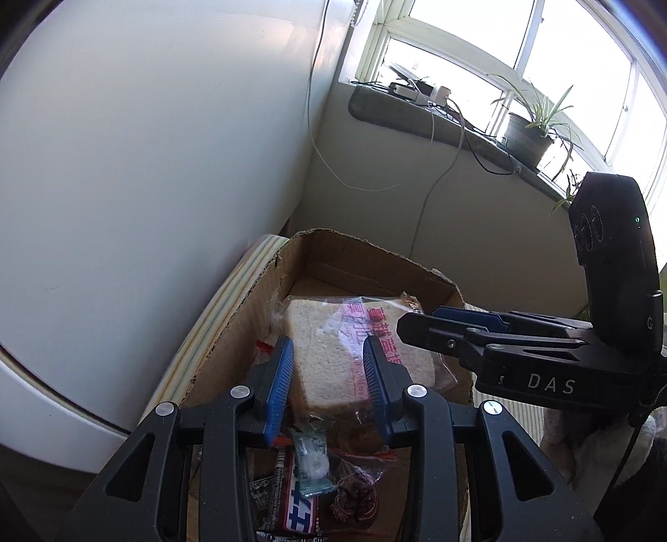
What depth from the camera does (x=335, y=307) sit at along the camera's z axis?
18.1 centimetres

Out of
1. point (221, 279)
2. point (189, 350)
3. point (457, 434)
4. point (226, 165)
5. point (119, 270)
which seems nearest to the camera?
point (457, 434)

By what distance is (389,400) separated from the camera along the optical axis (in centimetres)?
7.4

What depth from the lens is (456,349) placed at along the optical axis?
11.1 cm

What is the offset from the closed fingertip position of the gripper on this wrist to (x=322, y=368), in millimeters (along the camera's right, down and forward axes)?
(-4, 19, 14)

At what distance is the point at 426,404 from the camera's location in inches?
2.72

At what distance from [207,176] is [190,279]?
9.4 centimetres

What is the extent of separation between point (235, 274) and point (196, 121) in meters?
0.16

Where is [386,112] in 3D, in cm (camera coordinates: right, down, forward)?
(12.2, -34.9, 45.3)

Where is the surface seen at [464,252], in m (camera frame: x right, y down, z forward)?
(0.364, -0.068, 0.620)

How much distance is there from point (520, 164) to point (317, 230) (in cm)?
56.0

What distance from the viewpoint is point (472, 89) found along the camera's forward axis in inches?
34.01

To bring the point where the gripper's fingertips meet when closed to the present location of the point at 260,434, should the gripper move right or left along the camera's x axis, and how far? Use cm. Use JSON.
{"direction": "left", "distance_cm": 2.0}

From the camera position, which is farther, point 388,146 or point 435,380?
point 388,146

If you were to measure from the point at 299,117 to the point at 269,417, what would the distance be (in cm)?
40.5

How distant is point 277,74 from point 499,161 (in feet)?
1.67

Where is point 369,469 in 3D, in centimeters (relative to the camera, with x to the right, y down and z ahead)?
(2.6, 12.1, 12.7)

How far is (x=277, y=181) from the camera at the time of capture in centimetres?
37.5

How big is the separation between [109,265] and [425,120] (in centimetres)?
57.5

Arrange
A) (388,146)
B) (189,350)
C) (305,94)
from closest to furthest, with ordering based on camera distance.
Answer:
(189,350) < (305,94) < (388,146)

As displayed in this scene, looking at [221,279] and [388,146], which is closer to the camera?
[221,279]

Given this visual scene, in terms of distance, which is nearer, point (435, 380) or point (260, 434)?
point (260, 434)

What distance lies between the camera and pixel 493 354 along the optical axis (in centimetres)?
7.6

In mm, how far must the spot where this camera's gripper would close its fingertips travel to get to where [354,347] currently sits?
35

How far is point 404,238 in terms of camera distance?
2.092 feet

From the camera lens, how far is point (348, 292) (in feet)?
0.88

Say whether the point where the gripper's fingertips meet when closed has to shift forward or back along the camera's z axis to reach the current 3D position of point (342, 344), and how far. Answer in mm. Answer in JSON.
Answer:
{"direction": "forward", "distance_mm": 29}
